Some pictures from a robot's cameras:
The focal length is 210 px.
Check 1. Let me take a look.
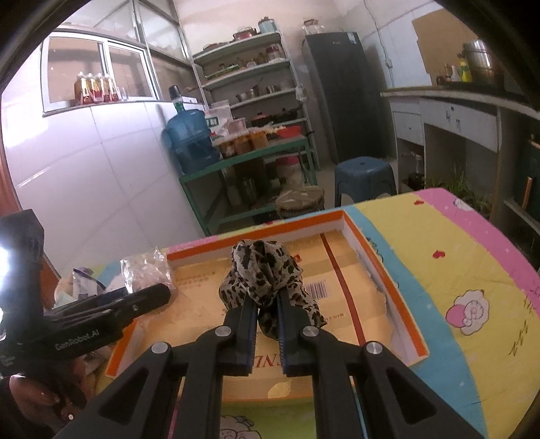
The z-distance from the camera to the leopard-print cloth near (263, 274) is 0.3 ft.
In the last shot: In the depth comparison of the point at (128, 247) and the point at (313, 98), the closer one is the point at (128, 247).
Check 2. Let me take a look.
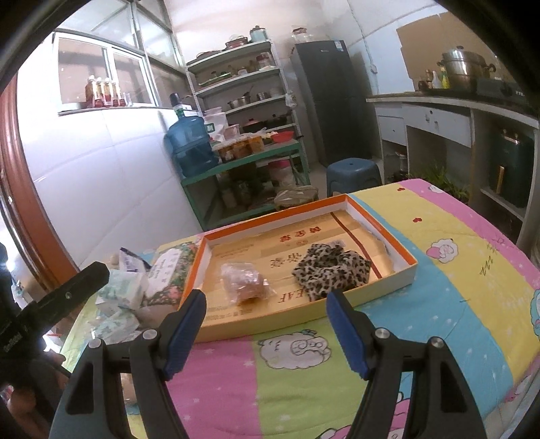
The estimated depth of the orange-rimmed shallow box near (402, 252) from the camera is 0.7 ft.
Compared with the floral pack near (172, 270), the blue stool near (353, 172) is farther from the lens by 2.3 ft.
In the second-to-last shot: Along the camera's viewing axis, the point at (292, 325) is 0.3 ft out.
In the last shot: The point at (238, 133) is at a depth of 5.7 ft.
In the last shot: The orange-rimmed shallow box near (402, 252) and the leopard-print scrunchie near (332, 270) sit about 0.3 ft from each other.
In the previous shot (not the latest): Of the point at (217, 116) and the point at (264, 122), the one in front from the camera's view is the point at (217, 116).
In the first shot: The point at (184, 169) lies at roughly 4.0 ft from the camera.
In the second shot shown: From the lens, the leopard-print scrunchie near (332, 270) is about 0.7 ft away.
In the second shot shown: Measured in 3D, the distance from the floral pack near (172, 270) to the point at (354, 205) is 1.1 ft.
